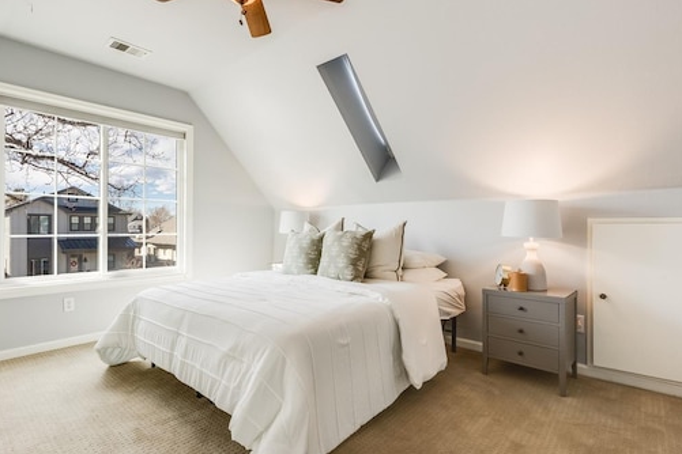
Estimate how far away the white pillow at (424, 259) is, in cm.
320.9
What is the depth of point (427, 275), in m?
3.040
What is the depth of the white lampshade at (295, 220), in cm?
421.9
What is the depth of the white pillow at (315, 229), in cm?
324.8
